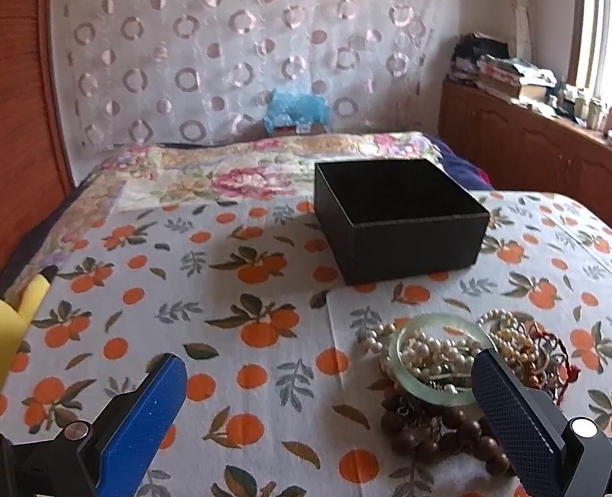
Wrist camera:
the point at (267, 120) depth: 199 centimeters
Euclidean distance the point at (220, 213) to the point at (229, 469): 27 centimeters
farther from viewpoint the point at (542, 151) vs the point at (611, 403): the point at (542, 151)
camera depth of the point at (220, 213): 38 centimeters
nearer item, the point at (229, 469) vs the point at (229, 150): the point at (229, 469)
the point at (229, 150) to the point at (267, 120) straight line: 72 centimeters
